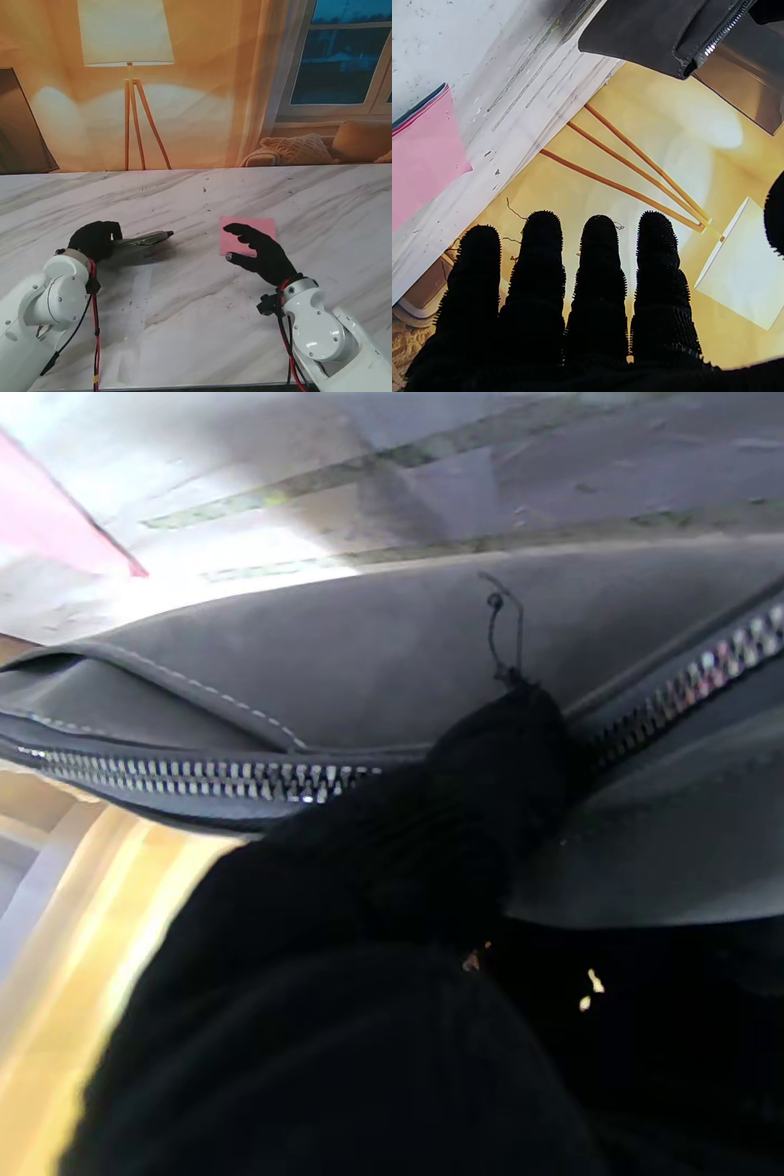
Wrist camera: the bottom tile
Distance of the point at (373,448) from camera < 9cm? no
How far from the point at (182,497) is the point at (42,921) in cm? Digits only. 44.2
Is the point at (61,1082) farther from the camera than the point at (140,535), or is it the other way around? point at (61,1082)
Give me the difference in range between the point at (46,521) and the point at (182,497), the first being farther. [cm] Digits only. 7.7
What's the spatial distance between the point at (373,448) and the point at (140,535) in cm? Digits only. 16.6
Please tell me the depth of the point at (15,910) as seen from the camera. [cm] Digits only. 57.3
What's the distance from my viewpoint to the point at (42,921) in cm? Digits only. 56.1
